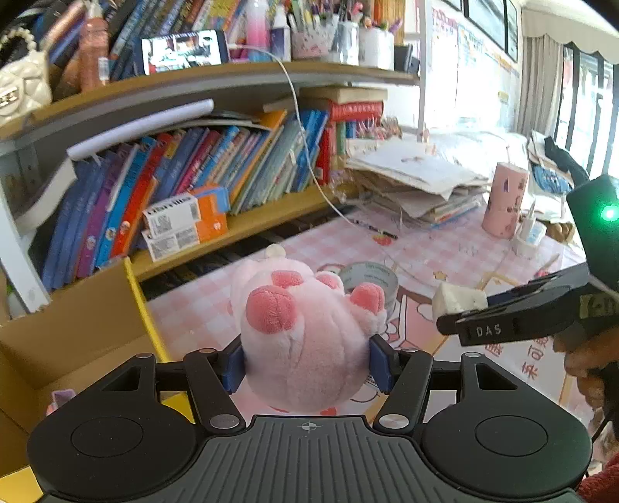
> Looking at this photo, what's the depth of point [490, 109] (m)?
around 1.743 meters
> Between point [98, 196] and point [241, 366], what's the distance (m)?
around 0.429 meters
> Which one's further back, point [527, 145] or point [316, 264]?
point [527, 145]
